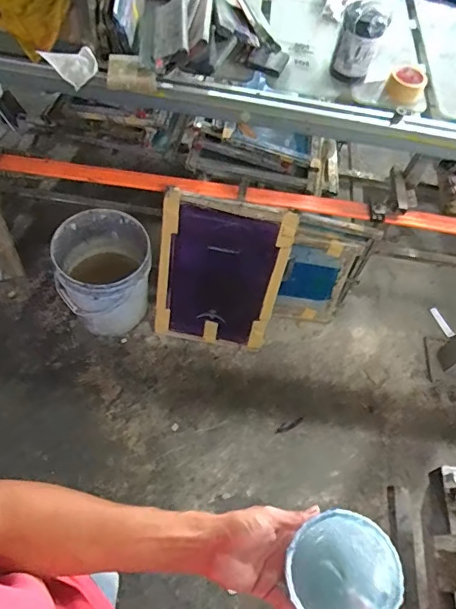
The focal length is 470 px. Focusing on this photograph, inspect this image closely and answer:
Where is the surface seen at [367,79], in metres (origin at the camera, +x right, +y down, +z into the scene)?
(0.352, -0.568, 1.184)

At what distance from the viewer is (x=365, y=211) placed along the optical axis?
1332 millimetres

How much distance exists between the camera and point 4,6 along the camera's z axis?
89.7 cm

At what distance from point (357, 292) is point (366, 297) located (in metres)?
0.04

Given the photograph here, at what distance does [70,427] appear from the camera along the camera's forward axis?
1438 millimetres

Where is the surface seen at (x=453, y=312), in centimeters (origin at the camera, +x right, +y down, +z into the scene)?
(88.6, 3.3, 184.1)

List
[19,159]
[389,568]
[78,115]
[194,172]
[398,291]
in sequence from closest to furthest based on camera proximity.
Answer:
[389,568] → [19,159] → [78,115] → [194,172] → [398,291]

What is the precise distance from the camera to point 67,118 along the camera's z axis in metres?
1.54

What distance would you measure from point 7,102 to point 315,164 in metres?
1.05

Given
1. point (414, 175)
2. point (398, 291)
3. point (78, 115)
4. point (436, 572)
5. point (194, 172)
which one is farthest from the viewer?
point (398, 291)

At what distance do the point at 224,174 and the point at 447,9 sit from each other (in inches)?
33.11

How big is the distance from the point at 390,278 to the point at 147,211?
3.226 feet

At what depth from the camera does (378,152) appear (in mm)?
2004

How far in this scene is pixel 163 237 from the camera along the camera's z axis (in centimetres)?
137.7

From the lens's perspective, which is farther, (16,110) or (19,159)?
(16,110)

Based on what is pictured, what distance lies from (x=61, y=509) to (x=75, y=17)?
1006 mm

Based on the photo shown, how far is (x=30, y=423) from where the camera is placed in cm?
142.0

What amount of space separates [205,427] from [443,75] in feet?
4.03

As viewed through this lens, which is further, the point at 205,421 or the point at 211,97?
the point at 205,421

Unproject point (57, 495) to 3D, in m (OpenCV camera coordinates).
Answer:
(-0.175, 0.196, 0.481)

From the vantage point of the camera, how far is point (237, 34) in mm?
1100

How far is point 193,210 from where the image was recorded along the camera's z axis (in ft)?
4.29

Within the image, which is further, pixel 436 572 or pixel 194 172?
pixel 194 172
